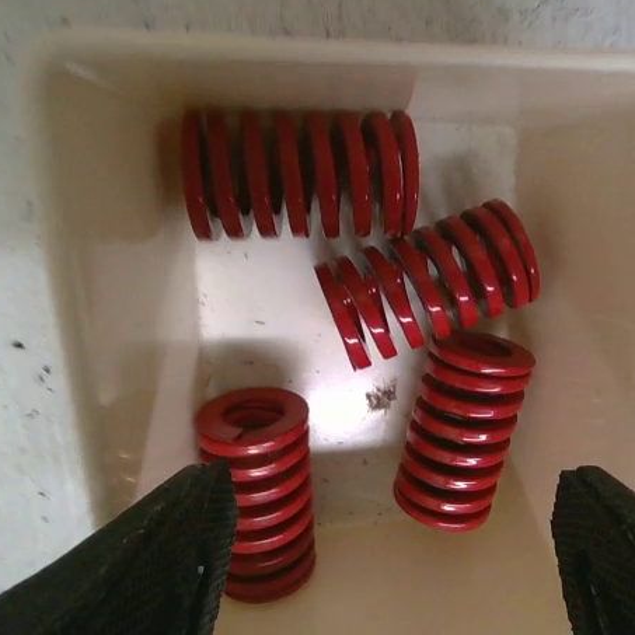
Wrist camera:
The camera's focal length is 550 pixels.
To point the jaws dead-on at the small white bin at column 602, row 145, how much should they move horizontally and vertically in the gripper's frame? Right 44 mm / up 51 mm
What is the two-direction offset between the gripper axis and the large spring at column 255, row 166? Left 32 mm / up 47 mm
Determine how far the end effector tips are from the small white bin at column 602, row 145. 86 mm
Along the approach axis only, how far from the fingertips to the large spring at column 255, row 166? 49 mm
